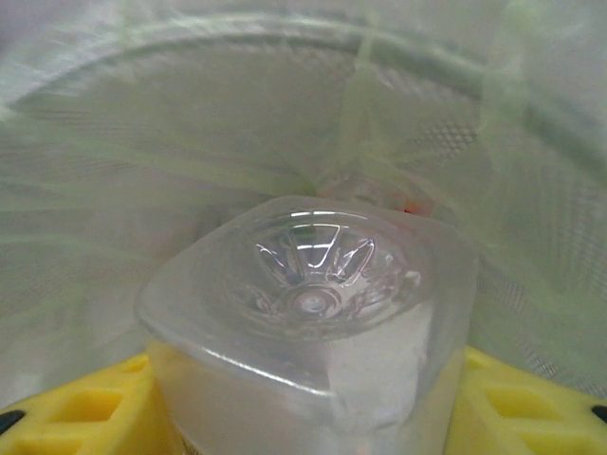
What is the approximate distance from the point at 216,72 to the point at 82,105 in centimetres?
4.0

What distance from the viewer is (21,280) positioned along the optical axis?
154 mm

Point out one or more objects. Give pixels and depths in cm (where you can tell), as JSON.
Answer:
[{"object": "clear bottle", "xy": [308, 303]}, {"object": "bin", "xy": [190, 114], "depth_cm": 11.5}]

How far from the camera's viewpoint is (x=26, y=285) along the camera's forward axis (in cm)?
15.7

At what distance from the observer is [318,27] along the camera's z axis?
0.260ft

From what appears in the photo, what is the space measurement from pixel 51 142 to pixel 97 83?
3.0cm

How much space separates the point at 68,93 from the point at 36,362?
13.5cm

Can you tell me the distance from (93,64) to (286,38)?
0.05 metres

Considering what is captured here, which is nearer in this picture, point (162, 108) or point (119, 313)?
point (162, 108)

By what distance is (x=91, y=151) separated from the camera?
12.3 cm

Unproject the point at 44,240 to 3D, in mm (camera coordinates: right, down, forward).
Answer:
(-104, 5, 150)

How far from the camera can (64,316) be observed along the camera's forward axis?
0.597 ft

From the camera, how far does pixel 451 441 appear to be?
59mm

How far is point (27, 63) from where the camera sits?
0.09m

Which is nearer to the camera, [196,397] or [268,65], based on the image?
[196,397]

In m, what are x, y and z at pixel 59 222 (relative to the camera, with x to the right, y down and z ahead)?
(-0.096, -0.003, 0.148)

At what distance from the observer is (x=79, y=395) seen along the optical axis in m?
0.06

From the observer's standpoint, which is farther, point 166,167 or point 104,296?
point 104,296
